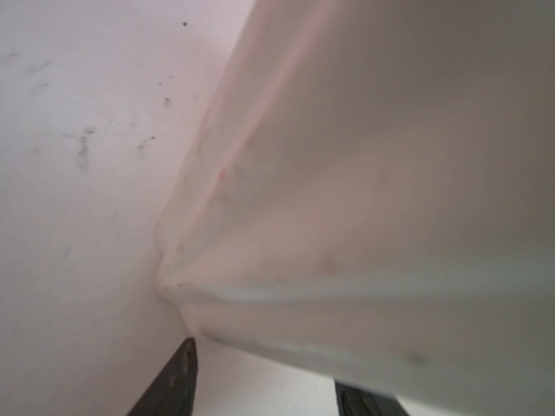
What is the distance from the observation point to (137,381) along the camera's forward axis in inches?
4.22

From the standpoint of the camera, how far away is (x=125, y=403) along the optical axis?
0.103m

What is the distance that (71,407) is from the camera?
95 millimetres

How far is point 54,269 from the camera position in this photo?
0.103 meters

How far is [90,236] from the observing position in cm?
11.3

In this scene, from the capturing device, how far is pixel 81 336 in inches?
4.01

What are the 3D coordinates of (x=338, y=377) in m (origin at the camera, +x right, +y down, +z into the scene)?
(0.017, 0.045, 0.075)

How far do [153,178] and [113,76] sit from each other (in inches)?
2.34

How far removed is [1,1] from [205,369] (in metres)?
0.196

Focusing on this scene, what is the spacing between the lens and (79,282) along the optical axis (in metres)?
0.106

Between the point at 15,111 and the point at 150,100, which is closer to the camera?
the point at 15,111

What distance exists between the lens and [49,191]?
0.360 ft

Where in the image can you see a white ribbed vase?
(374, 179)

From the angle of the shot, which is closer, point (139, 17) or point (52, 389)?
point (52, 389)

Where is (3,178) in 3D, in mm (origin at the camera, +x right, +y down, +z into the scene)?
(-115, -12, 103)

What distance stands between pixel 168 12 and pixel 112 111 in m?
0.087

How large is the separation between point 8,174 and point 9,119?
0.025 m

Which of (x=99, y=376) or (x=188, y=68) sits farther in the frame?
(x=188, y=68)
